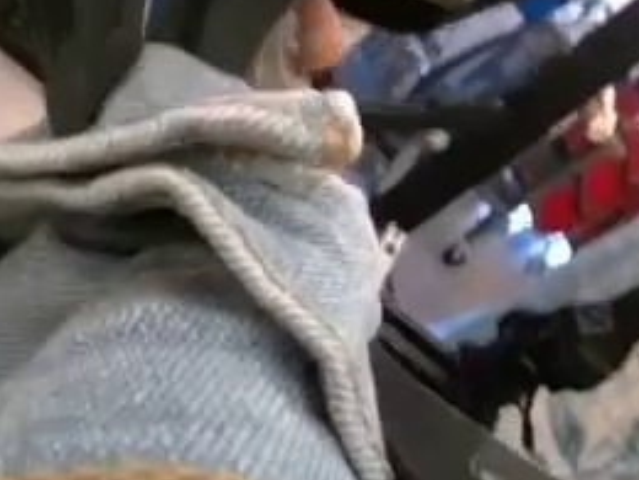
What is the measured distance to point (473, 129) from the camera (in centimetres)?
66.6

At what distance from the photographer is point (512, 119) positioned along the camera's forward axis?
0.660 metres

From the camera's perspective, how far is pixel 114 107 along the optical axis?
14.9cm

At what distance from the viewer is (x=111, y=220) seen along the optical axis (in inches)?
4.06

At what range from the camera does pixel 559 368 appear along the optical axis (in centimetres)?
82.1

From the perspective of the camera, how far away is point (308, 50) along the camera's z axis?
18.4 centimetres

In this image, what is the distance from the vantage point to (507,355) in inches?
33.62

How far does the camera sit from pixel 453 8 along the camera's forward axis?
8.72 inches

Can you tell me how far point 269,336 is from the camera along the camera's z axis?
0.271 feet
